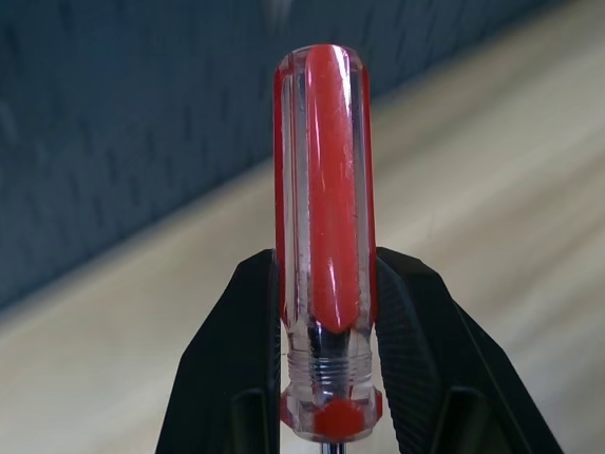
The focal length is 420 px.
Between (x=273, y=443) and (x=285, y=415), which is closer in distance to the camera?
(x=273, y=443)

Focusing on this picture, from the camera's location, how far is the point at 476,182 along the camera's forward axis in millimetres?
257

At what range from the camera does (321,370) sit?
0.285ft

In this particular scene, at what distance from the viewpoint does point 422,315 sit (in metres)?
0.072

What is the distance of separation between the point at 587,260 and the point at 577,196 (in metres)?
0.041

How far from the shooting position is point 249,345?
6.9cm

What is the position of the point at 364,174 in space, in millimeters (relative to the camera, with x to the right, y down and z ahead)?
(14, -12, 93)

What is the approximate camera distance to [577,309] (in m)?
0.208

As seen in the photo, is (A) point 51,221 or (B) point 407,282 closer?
(B) point 407,282

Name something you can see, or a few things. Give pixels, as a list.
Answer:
- clear red handle (318, 158)

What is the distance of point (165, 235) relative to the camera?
0.923ft

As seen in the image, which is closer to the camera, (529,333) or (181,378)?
(181,378)

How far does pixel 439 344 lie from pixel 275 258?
0.043m

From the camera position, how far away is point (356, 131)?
0.094 m

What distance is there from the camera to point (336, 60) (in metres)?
0.095

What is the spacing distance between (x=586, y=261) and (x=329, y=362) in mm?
195

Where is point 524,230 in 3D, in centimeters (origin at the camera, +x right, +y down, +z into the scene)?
(12.4, 0.2, 23.5)

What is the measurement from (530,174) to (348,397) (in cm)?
22.0
